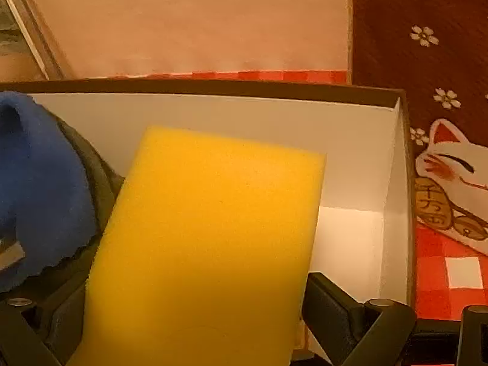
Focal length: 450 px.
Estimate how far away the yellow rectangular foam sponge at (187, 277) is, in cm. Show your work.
True size ≈ 6.0 cm
Edge pixels: (95, 259), (301, 300)
Size in the image = √((301 - 95)² + (300 - 259)²) = 210 px
Depth = focal length · true size / size in the image = 450 · 6.0 / 210 = 12.9 cm
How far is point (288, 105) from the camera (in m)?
0.289
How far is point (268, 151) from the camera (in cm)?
14.2
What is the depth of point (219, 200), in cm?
13.5
